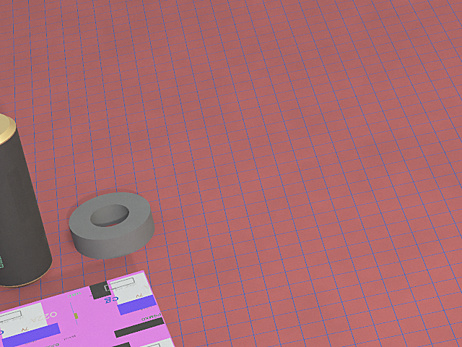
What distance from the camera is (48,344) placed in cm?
107.9

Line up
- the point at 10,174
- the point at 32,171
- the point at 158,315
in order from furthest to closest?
the point at 32,171, the point at 10,174, the point at 158,315

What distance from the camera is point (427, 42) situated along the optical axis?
1.476 m

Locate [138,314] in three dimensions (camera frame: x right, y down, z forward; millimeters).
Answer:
(-63, 97, 1091)

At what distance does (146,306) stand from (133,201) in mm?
205

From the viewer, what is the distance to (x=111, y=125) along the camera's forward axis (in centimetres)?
143.9

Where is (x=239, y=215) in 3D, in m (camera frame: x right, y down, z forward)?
(0.007, 0.034, 1.281)

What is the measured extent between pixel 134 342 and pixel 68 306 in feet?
0.234

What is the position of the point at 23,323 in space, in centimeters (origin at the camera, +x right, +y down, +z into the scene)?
(-14.5, 10.5, 110.4)

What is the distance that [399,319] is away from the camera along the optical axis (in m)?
1.135

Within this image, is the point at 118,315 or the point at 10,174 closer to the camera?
the point at 118,315

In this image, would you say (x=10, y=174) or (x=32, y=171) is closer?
(x=10, y=174)

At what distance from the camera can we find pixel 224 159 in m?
1.358

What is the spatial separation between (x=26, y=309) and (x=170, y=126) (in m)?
0.343

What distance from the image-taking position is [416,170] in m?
1.296

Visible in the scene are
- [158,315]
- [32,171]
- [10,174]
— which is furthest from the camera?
[32,171]

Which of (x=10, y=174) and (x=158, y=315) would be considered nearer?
(x=158, y=315)

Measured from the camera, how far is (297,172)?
4.337ft

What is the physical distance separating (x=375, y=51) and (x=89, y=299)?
1.560 ft

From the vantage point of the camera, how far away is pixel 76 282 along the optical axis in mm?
1239

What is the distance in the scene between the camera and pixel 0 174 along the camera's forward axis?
1.187 metres

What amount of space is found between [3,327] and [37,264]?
0.455 ft

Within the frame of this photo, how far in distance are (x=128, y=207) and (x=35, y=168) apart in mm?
147
